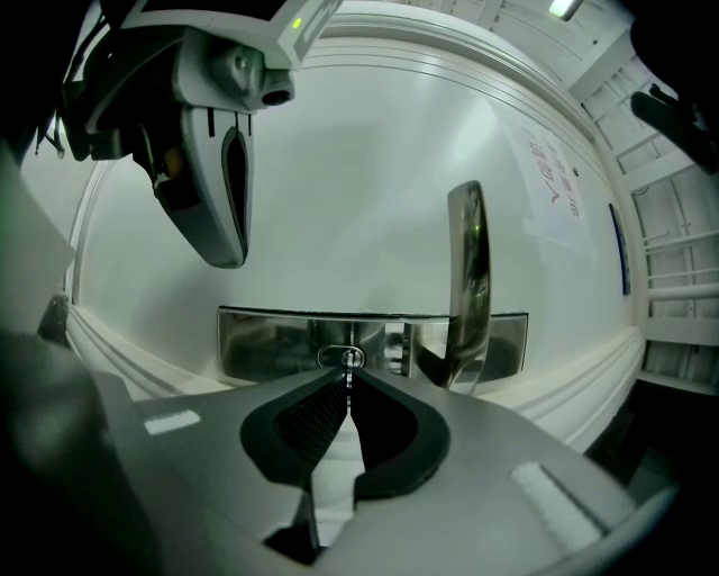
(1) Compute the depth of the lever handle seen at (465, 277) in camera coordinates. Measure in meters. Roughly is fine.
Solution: 0.09 meters
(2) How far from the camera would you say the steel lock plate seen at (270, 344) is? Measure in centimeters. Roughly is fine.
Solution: 13 centimeters
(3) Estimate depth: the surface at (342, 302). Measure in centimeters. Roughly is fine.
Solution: 15 centimeters
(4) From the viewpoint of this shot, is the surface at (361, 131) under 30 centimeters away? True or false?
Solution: true
